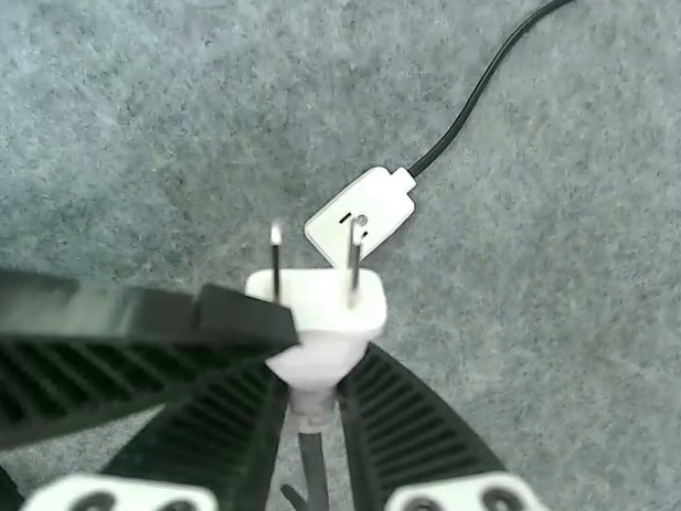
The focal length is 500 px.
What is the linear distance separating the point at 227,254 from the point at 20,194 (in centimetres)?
9.8

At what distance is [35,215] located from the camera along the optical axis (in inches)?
9.37

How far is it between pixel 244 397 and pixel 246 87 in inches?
6.91

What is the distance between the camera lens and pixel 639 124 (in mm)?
260

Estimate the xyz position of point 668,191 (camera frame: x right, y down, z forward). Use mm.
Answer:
(179, -35, 268)

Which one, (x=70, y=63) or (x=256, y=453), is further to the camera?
(x=70, y=63)

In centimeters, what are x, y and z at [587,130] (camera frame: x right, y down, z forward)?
(12.9, -6.5, 25.7)

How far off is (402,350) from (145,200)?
151mm

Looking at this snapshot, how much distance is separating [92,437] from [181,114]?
0.560 feet

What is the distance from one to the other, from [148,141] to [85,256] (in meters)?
0.06

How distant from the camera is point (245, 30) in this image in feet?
0.76

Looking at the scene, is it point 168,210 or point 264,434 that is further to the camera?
point 168,210

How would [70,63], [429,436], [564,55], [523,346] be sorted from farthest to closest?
[523,346]
[564,55]
[70,63]
[429,436]

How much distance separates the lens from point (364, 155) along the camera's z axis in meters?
0.25

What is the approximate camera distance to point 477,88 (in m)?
0.24

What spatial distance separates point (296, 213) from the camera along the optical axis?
250 mm

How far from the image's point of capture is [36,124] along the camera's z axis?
0.23 m

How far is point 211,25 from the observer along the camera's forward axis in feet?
0.76

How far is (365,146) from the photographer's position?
0.25 metres

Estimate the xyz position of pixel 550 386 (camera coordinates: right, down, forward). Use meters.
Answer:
(0.119, 0.075, 0.282)

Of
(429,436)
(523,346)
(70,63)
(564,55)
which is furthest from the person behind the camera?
(523,346)

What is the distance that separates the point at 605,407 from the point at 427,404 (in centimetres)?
24.3

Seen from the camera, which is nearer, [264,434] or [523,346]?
[264,434]
